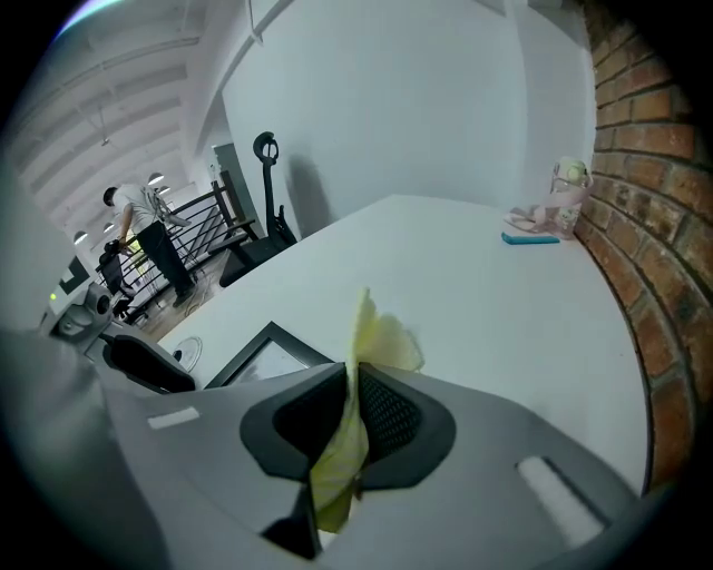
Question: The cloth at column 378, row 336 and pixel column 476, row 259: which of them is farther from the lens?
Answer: Pixel column 476, row 259

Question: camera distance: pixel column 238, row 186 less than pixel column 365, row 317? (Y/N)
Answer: N

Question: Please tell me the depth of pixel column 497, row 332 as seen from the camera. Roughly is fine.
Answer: 13 cm

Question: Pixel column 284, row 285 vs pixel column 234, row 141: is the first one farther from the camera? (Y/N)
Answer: N

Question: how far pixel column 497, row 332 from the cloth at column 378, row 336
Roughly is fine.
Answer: 12 cm

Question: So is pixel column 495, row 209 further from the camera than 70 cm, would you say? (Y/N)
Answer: N

